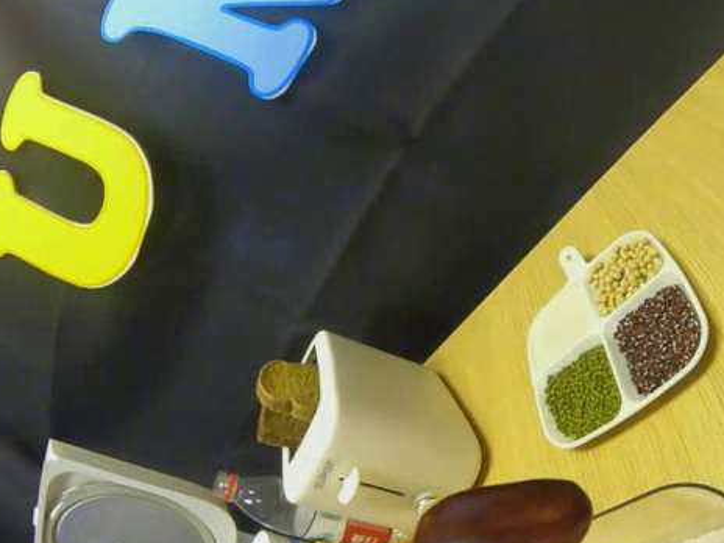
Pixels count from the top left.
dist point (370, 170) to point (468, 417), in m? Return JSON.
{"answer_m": 0.328}

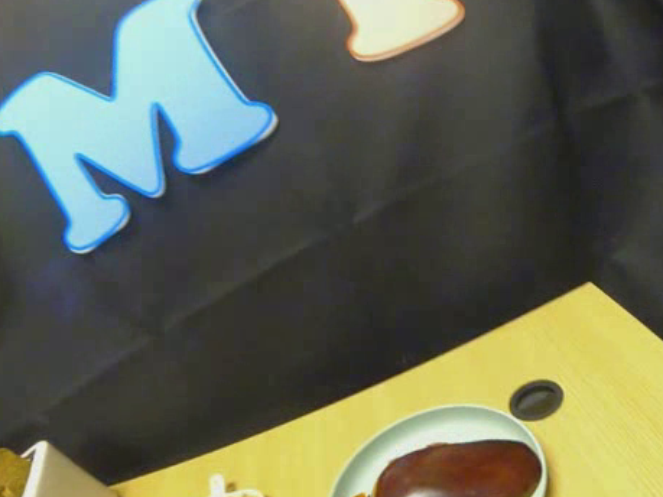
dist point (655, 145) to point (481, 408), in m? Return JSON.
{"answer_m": 0.475}

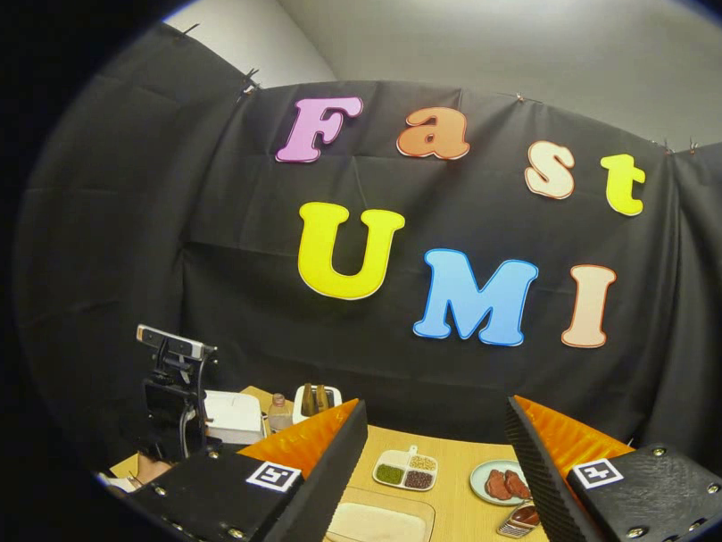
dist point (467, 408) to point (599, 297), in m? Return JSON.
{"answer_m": 0.595}

